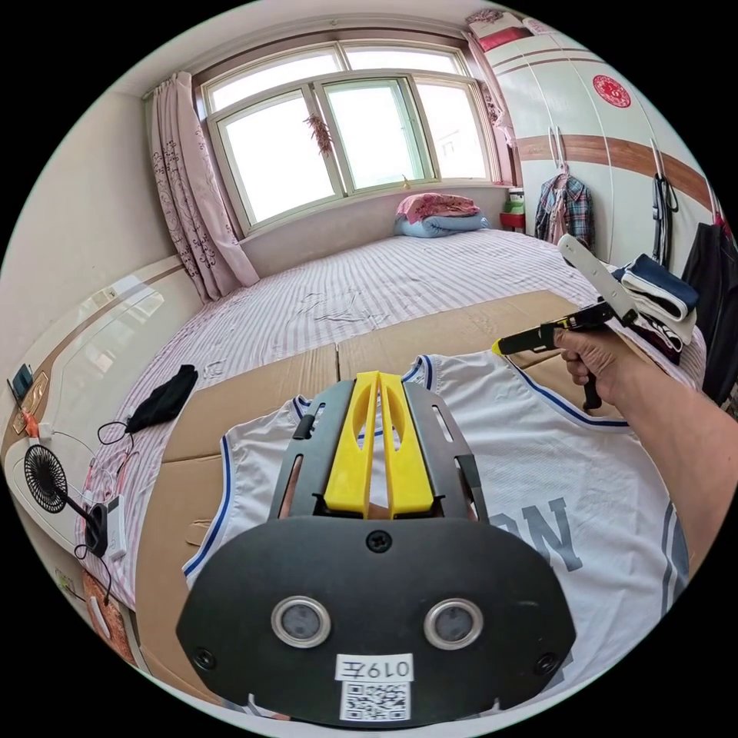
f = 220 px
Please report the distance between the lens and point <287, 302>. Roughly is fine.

approx. 35 in

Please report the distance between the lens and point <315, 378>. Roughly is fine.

approx. 16 in

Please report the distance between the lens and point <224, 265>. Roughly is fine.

approx. 52 in

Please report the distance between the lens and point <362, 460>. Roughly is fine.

approx. 3 in

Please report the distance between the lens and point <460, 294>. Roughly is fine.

approx. 22 in

